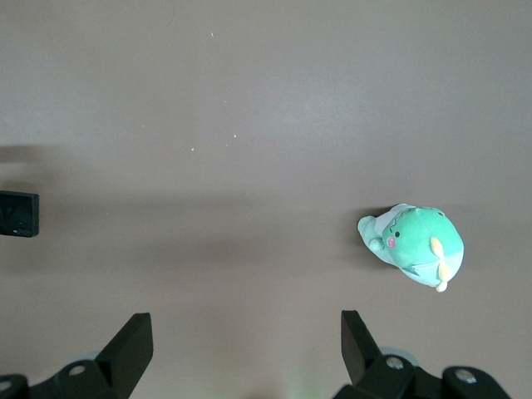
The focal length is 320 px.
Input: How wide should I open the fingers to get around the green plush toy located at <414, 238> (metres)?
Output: 0.096 metres.
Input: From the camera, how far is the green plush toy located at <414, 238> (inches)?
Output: 17.3 inches.
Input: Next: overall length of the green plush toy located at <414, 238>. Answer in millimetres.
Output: 145 millimetres.
